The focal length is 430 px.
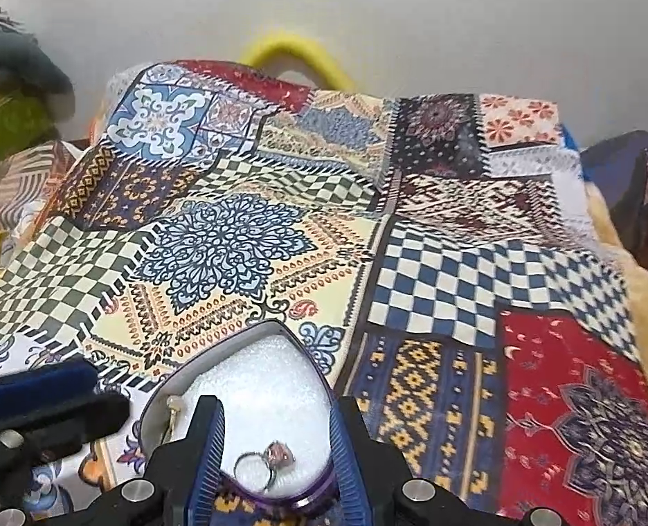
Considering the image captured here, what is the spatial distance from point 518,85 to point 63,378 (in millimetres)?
1399

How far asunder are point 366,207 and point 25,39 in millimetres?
1565

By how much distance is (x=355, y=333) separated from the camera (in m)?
0.257

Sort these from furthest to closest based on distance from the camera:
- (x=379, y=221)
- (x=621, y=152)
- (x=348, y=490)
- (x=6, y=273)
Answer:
1. (x=621, y=152)
2. (x=6, y=273)
3. (x=379, y=221)
4. (x=348, y=490)

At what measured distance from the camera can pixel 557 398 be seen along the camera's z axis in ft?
0.683

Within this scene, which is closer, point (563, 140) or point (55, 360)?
point (55, 360)

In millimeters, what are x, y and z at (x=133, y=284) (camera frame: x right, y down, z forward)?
(-140, 14, 294)

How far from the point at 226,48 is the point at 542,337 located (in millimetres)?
1345

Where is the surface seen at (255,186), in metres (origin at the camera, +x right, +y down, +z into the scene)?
(-0.073, -0.085, 0.461)

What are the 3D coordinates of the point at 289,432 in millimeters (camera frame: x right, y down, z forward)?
(-15, 79, 188)

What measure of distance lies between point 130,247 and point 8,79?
149.0cm

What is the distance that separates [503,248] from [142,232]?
29.7cm

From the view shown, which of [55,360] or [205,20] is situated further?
[205,20]

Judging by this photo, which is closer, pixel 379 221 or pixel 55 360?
pixel 55 360

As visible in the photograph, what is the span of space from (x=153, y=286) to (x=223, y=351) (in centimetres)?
10.4

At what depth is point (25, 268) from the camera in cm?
39.1

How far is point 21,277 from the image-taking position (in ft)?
1.245

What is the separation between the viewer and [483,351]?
0.795 feet

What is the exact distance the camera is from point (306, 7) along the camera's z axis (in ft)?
3.748

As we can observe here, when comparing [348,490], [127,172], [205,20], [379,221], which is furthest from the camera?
[205,20]

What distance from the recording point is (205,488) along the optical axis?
0.256 feet

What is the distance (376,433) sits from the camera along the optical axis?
0.675ft

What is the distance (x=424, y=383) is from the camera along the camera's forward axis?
0.224 metres
